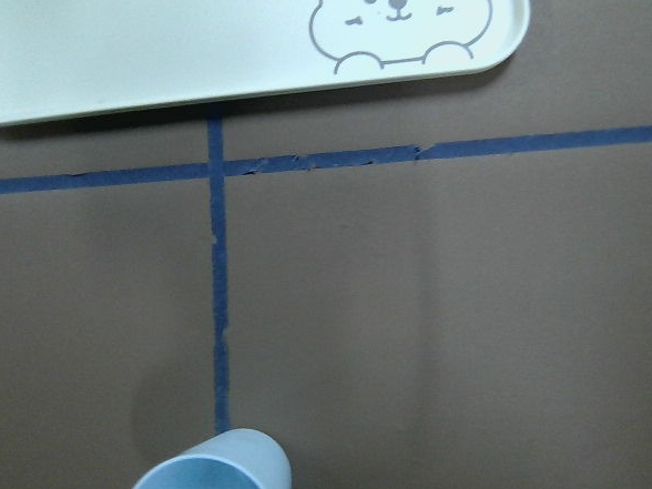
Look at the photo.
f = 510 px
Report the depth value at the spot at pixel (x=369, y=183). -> approx. 31.7 centimeters
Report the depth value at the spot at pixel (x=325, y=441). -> approx. 30.9 centimeters
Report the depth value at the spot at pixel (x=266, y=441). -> approx. 29.7 centimeters
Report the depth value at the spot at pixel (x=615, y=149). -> approx. 30.4 centimeters
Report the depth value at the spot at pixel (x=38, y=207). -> approx. 33.8 centimeters
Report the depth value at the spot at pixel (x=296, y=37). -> approx. 32.7 centimeters
